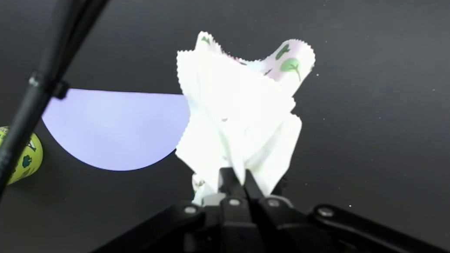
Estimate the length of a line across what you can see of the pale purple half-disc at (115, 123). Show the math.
Real size ≈ 12.1 cm
Opposite edges: (112, 170), (117, 92)
Apparent size = sqrt((117 - 112)^2 + (170 - 92)^2) = 78 px
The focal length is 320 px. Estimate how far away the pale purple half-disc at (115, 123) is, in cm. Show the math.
Depth = focal length * real size / apparent size = 320 * 12.1 / 78 = 49.6 cm
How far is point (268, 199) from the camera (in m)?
0.131
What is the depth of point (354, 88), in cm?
42.4
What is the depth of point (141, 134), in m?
0.480
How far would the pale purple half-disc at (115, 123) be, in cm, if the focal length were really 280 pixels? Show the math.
Depth = focal length * real size / apparent size = 280 * 12.1 / 78 = 43.4 cm
